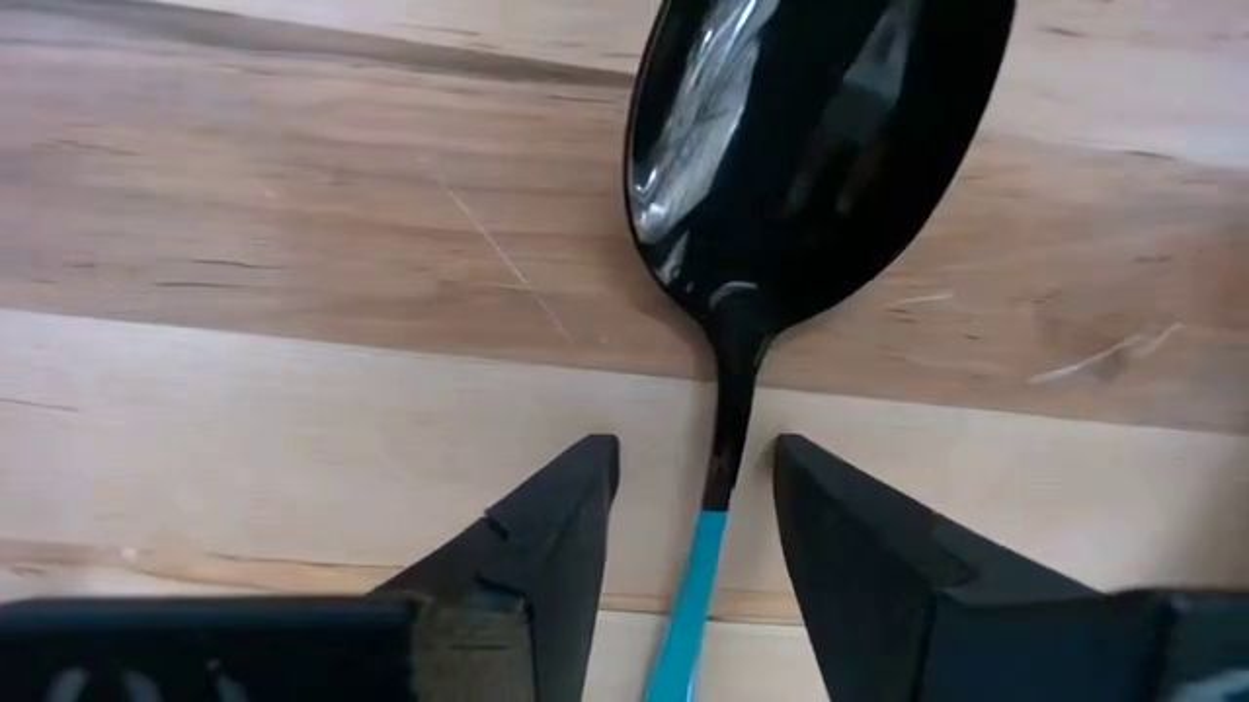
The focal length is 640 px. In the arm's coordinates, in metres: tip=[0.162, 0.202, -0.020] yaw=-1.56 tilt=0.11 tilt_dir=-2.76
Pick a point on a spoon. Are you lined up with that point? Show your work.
Spoon: pixel (820, 135)
Spot straight below the gripper: (696, 458)
Offset right in the image ≈ 0.012 m
Offset up in the image ≈ 0.054 m
Image right, in the arm's axes = (cos(yaw), sin(yaw)) = (cos(-1.56), sin(-1.56)) = (0.011, -1.000)
Image up, in the arm's axes = (-sin(yaw), cos(yaw)) = (1.000, 0.011)
Move = offset right × image right + offset up × image up = 0.012 × (0.011, -1.000) + 0.054 × (1.000, 0.011) = (0.054, -0.011) m
Goal = tip + move = (0.162, 0.202) + (0.054, -0.011) = (0.216, 0.191) m
Length of the move = √(0.054² + (-0.011)²) = 0.055 m
Lined up (within 0.02 m)? 0.055 ≥ 0.02, so no
